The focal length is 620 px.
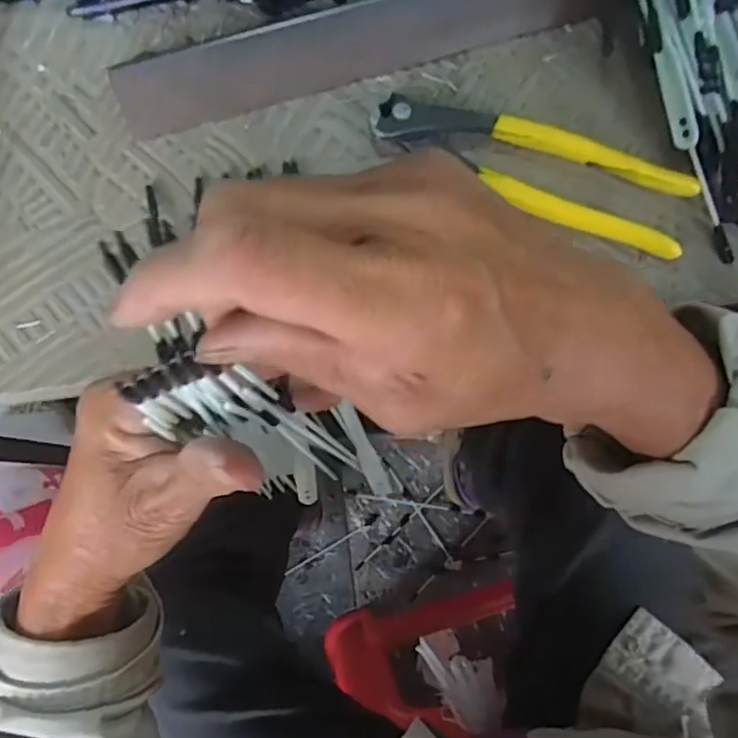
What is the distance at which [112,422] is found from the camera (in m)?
0.214

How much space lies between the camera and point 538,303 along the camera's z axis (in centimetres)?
14.7

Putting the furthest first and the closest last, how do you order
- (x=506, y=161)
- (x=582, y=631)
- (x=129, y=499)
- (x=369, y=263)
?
(x=582, y=631), (x=506, y=161), (x=129, y=499), (x=369, y=263)

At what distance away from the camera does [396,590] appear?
1035 millimetres

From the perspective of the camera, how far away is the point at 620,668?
443 millimetres

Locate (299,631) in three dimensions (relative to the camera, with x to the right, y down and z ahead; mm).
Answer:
(-115, 431, 1023)

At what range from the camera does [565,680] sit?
1.505 ft

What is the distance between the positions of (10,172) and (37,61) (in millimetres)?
68

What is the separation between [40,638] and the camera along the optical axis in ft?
0.749

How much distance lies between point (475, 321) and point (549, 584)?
0.425 m

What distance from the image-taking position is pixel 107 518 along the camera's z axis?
0.219 metres

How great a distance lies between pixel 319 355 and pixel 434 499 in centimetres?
95.4

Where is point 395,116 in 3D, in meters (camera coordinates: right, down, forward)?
(0.014, -0.129, 0.319)

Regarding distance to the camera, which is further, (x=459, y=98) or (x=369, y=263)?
(x=459, y=98)

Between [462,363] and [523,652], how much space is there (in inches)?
17.73

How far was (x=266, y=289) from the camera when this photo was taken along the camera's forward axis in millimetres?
123

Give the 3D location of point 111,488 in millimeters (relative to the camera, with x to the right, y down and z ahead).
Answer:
(-89, 41, 216)

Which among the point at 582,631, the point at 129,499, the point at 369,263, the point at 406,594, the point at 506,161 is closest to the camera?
the point at 369,263

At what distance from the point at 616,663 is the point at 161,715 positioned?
32.5 cm

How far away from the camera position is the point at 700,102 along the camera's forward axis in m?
0.303

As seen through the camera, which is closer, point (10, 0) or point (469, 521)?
point (10, 0)

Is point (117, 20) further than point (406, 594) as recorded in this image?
No

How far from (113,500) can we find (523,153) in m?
0.255
